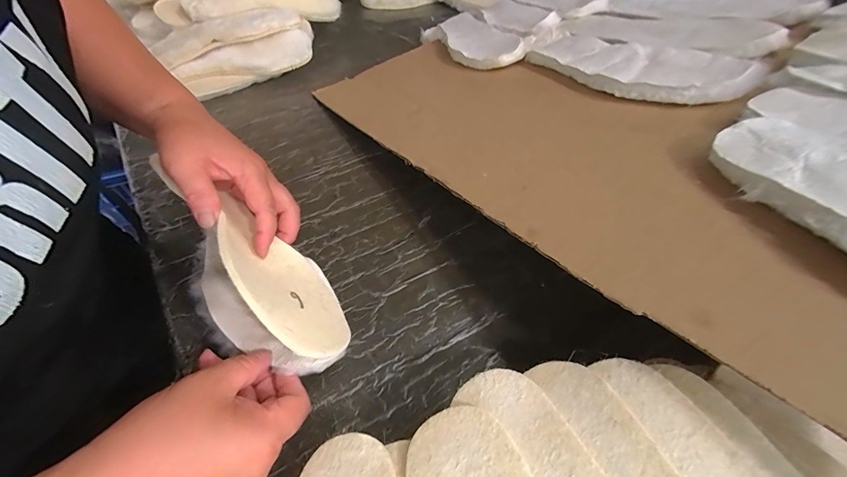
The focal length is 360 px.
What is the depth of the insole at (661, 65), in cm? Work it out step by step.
Endpoints: (525, 57), (759, 84)
Physical size ≈ 27.4 cm
Size in the image = √((759 − 525)² + (84 − 57)²) = 236 px
Distance from the camera = focal length × physical size ÷ size in the image = 360 × 27.4 ÷ 236 = 41.8 cm
